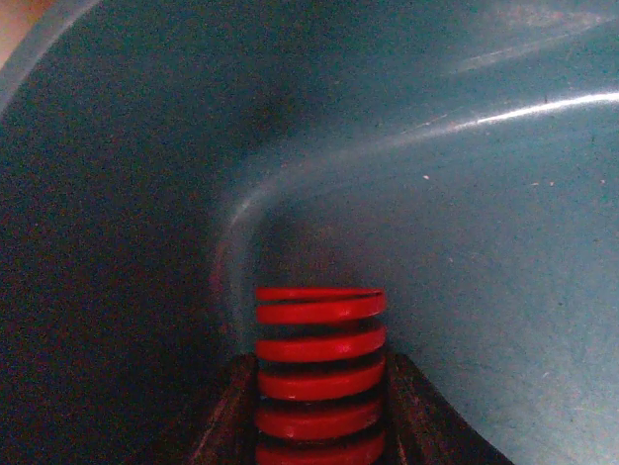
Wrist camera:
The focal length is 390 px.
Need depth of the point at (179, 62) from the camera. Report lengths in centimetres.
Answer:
7.0 centimetres
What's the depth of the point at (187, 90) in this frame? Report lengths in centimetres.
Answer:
7.6 centimetres
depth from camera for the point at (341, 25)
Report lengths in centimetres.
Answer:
7.2 centimetres
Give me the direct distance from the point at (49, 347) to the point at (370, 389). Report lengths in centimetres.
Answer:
6.3 centimetres
